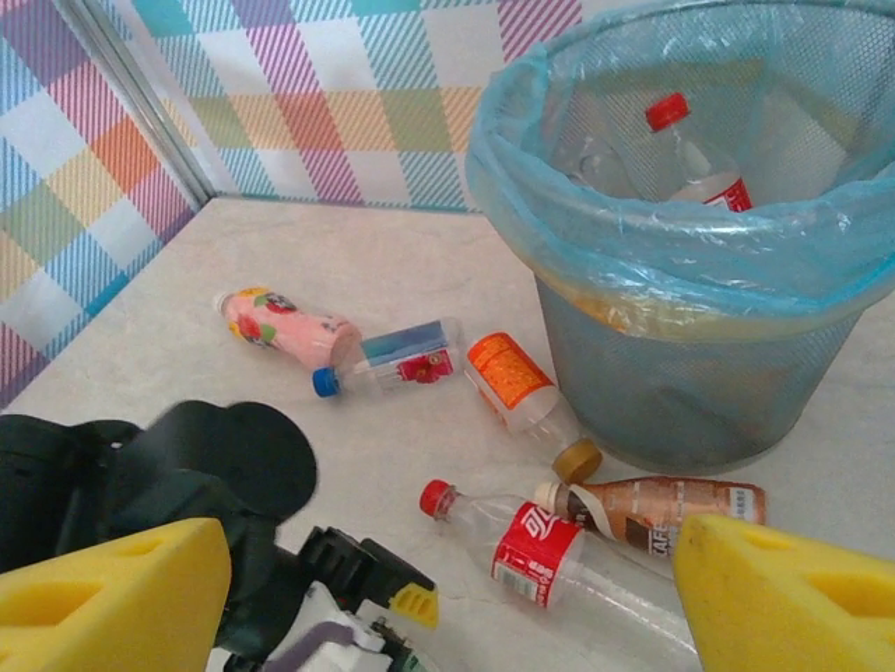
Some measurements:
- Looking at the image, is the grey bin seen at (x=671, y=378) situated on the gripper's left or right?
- Right
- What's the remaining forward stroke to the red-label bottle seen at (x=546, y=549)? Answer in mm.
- 211 mm
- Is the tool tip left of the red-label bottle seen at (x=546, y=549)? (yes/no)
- Yes
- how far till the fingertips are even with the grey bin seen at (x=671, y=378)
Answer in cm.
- 24.9 cm
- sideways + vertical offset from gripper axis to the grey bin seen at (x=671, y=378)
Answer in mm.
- Right by 151 mm; down by 113 mm
